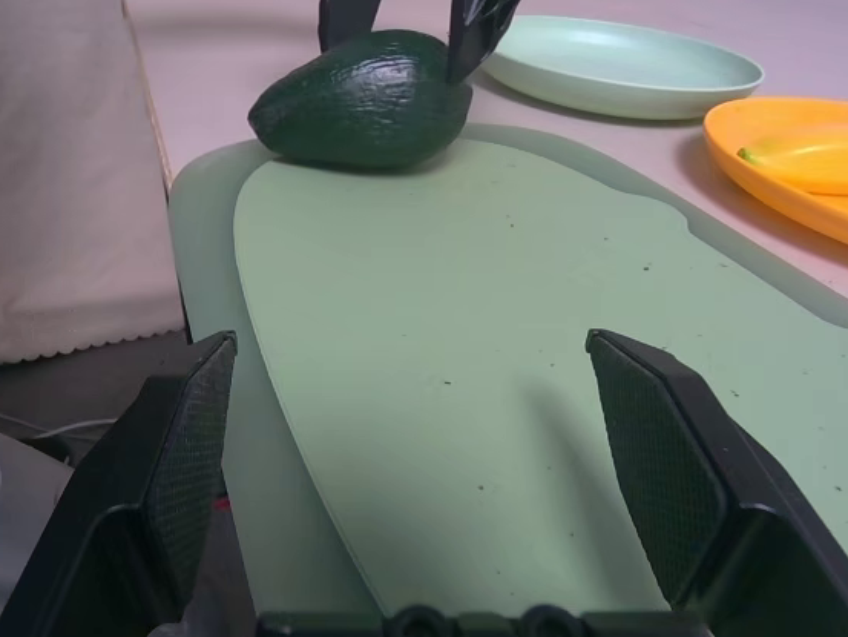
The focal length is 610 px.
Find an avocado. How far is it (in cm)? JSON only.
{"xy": [373, 105], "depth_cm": 24.6}
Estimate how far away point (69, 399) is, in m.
1.106
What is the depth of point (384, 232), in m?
0.227
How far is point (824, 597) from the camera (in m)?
0.069
